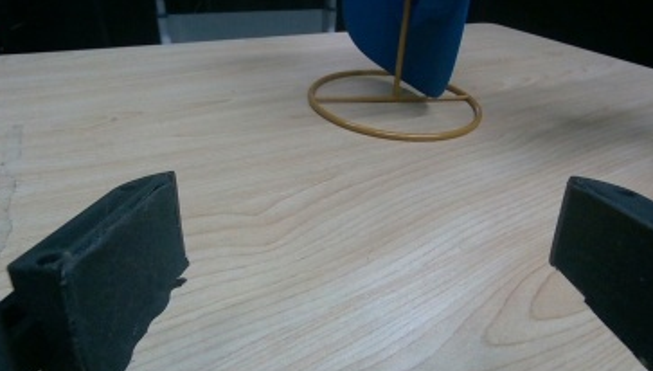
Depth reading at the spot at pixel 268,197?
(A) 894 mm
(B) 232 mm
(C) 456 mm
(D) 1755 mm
B
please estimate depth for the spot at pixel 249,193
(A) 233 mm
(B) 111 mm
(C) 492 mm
A
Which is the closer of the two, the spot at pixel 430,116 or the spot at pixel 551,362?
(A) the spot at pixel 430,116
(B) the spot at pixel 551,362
B
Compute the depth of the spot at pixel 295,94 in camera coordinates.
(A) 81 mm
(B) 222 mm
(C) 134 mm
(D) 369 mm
D
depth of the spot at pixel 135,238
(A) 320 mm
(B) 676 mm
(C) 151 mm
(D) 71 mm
D
